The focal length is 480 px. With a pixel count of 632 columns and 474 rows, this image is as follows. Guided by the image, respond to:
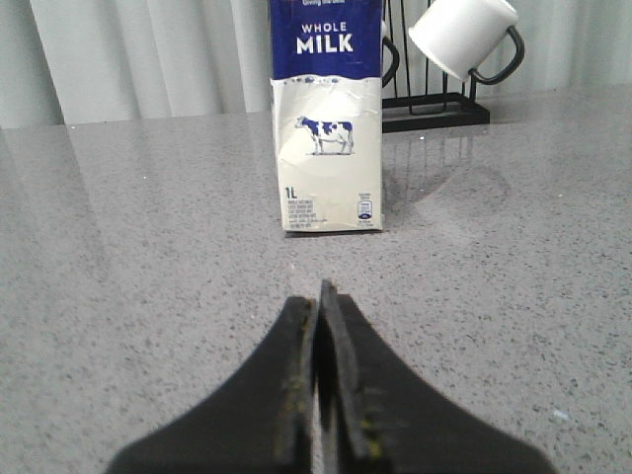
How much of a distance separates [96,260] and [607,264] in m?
0.345

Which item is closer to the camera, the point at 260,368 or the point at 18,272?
the point at 260,368

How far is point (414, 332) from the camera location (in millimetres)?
255

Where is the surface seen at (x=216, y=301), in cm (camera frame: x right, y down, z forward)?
(-6.1, 5.3, 29.5)

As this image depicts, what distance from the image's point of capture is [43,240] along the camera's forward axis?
1.301 feet

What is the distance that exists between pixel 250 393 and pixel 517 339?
207mm

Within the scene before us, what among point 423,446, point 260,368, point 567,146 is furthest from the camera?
point 567,146

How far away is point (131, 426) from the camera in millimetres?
214

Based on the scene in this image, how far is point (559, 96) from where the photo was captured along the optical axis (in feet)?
2.337

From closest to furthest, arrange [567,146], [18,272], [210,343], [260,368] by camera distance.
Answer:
1. [260,368]
2. [210,343]
3. [18,272]
4. [567,146]

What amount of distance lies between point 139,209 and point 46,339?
0.591ft

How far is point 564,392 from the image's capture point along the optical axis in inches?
8.34

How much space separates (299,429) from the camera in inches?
2.60

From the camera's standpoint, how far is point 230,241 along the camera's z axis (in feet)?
1.207

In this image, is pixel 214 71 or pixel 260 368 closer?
pixel 260 368

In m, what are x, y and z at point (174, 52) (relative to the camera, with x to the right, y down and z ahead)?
(-0.213, -0.242, 0.726)

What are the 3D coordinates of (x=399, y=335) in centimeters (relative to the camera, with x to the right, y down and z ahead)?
(4.3, 6.3, 25.4)

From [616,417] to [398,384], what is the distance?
6.76 inches

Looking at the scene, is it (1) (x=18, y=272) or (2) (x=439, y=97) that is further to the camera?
(2) (x=439, y=97)

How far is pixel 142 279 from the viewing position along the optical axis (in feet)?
1.071

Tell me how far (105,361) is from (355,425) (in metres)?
0.225

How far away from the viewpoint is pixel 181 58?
730 millimetres

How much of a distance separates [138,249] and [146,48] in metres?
0.472
